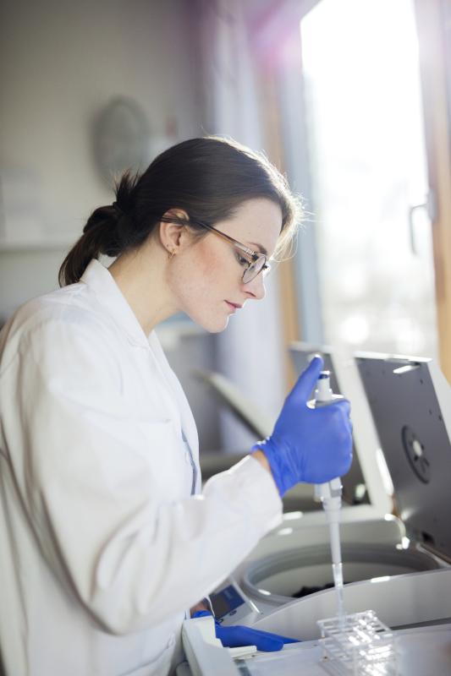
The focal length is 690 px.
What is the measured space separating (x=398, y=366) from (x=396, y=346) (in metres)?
1.28

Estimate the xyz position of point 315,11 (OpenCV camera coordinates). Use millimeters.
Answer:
(387, -1412, 2973)

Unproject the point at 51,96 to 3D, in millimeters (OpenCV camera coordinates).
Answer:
(-936, -1297, 3695)

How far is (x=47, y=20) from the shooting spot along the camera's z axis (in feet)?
12.0

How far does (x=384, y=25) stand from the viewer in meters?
2.54

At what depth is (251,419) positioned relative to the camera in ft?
8.34

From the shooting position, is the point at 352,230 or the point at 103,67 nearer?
the point at 352,230

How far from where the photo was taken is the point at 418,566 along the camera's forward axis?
159cm

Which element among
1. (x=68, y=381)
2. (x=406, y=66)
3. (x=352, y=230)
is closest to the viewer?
(x=68, y=381)

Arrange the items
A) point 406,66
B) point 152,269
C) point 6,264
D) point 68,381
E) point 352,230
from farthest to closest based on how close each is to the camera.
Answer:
point 6,264, point 352,230, point 406,66, point 152,269, point 68,381

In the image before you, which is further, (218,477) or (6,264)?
(6,264)

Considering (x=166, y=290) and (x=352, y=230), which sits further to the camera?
(x=352, y=230)

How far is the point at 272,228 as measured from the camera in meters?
1.30

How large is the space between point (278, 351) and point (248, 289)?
81.4 inches

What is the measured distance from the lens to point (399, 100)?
7.97 ft

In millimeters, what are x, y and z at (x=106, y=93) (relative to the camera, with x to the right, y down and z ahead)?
(-657, -1349, 3791)

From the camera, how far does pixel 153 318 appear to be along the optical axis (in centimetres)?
132

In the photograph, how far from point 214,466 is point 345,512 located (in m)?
0.95

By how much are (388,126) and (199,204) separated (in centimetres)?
156

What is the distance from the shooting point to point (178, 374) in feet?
13.0

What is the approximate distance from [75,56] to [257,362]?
1.95 metres

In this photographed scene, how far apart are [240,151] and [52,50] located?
285 centimetres

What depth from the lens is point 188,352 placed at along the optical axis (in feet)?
13.0
